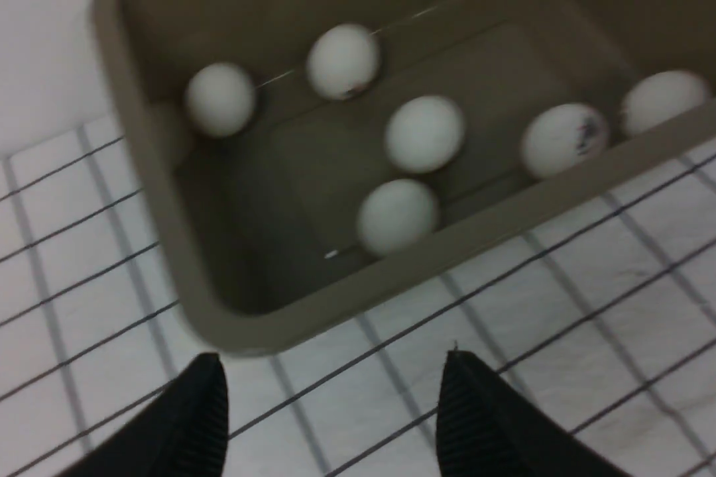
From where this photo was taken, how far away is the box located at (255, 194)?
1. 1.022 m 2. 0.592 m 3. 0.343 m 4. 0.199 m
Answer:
3.
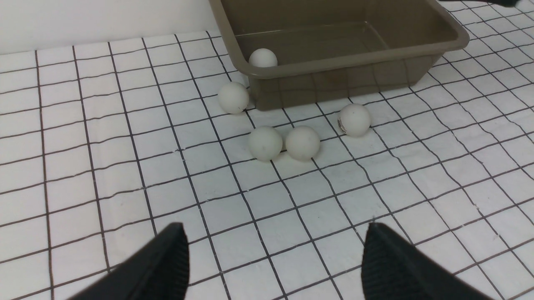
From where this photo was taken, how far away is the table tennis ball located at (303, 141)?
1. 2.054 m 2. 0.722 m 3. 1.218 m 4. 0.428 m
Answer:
4.
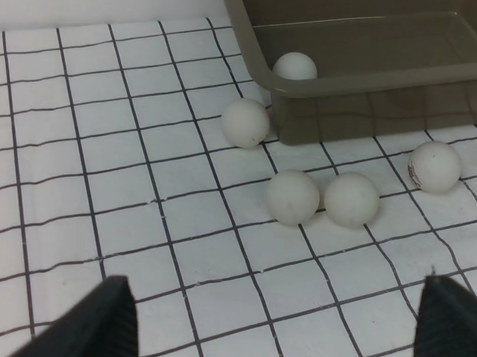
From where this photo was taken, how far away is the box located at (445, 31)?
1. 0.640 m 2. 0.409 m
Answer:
1.
